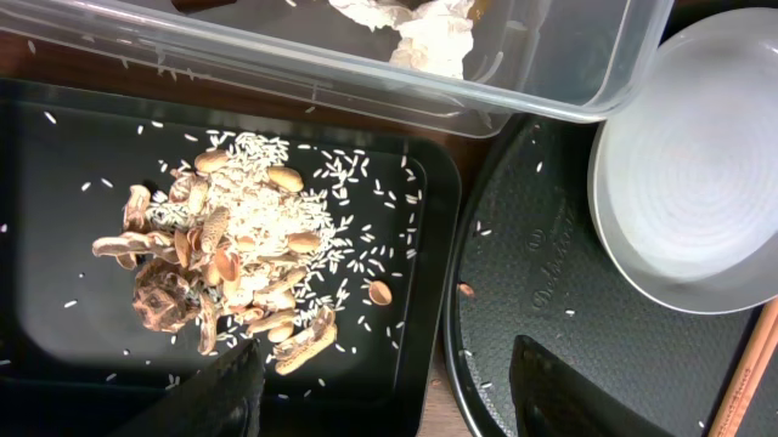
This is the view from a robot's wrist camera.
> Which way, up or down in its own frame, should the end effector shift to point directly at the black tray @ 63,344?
down
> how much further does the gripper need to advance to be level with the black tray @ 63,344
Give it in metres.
0.106 metres
